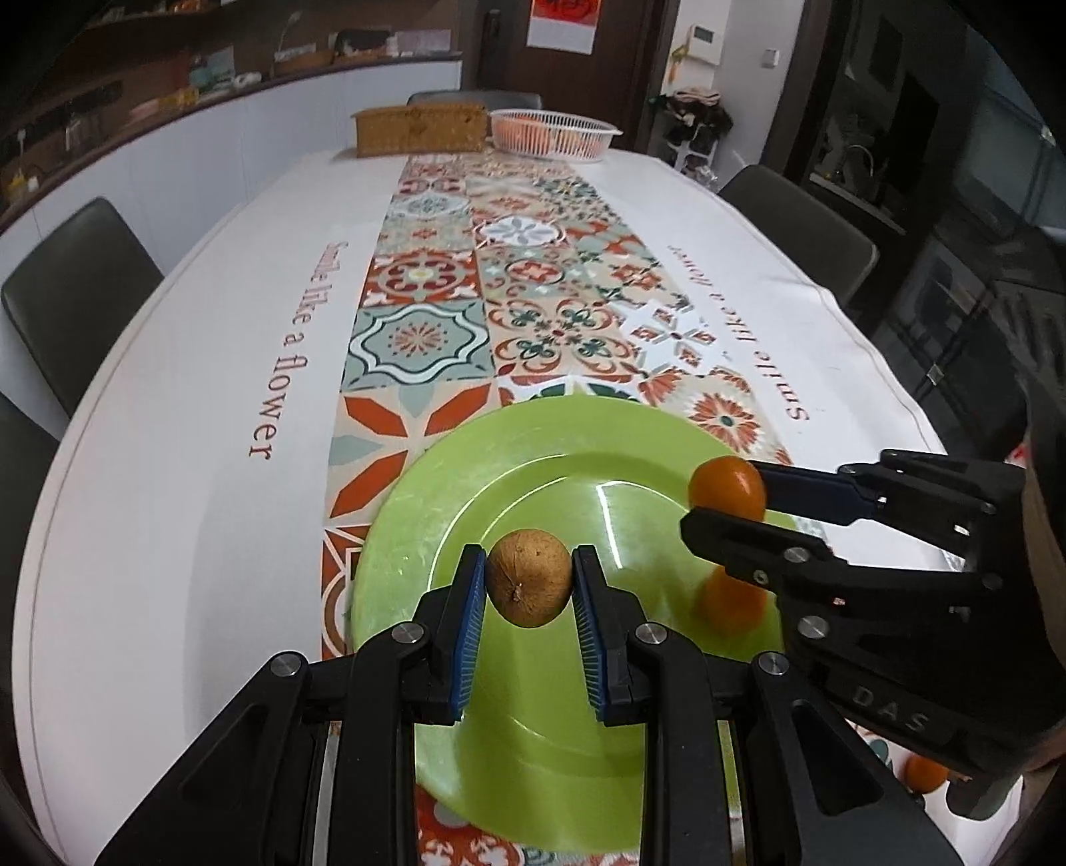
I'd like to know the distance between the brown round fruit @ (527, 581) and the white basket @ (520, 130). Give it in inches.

31.4

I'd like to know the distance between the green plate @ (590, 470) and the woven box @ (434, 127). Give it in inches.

28.9

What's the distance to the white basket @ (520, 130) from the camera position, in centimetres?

59.1

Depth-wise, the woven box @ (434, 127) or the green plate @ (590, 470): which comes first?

green plate

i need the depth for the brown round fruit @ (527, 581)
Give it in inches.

4.2

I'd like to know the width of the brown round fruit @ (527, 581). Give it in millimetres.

24

